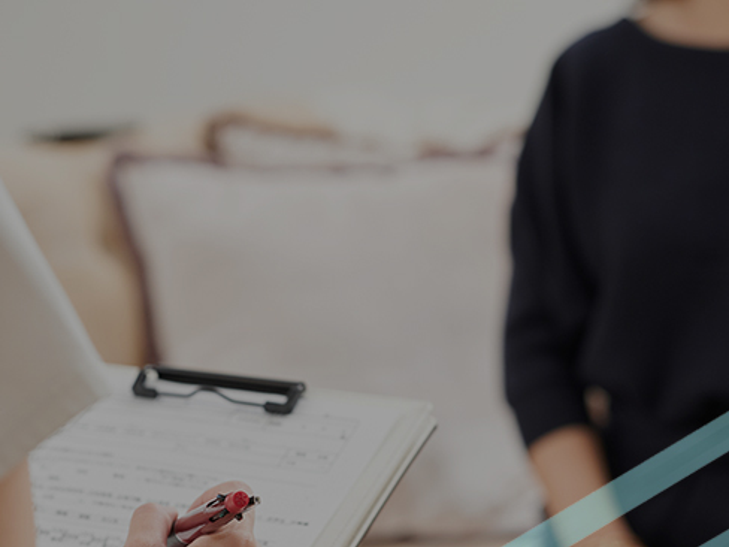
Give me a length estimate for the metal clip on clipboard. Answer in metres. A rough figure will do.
close to 0.11 meters
